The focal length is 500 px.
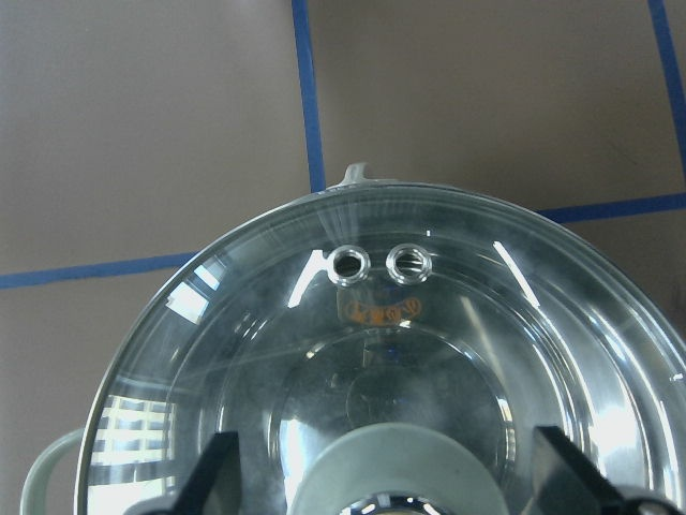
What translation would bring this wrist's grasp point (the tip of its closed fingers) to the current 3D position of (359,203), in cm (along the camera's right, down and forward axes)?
(-0.7, -8.1, 4.5)

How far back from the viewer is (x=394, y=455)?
14.7 centimetres

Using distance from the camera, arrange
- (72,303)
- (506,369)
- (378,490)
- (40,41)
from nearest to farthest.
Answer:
(378,490) → (506,369) → (72,303) → (40,41)

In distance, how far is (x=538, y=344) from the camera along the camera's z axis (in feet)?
0.779

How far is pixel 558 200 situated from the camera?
323 mm

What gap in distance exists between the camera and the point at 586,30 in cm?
33.3

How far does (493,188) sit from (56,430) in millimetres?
334

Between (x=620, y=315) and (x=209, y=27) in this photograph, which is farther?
(x=209, y=27)

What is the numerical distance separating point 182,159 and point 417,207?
0.682ft

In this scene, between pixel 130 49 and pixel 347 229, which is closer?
pixel 347 229

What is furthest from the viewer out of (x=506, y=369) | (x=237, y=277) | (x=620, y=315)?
(x=506, y=369)

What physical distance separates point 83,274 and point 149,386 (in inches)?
6.88

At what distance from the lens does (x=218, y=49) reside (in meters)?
0.352

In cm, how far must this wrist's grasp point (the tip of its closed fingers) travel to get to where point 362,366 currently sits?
10.8

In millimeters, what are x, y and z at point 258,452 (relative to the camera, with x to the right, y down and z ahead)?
(-47, 103, 257)

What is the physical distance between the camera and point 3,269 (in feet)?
1.136

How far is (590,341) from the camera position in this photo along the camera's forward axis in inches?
8.13

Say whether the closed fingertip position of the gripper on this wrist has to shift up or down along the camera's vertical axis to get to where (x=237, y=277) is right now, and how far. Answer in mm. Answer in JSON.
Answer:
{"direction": "up", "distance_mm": 50}

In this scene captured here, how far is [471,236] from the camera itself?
0.685 feet

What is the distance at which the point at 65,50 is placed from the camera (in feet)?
1.186

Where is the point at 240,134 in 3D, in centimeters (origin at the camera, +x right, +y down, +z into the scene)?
(-7.6, -8.3, 34.4)

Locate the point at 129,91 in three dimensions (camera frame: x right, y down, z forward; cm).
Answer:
(-15.8, -11.6, 35.4)

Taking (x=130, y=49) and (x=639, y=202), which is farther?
(x=130, y=49)

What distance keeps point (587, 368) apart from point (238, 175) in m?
0.243

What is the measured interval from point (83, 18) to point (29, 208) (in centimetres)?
14.5

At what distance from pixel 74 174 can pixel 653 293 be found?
0.397 meters

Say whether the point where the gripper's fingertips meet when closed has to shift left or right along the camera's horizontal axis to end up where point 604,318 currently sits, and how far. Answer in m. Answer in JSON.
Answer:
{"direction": "right", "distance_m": 0.090}
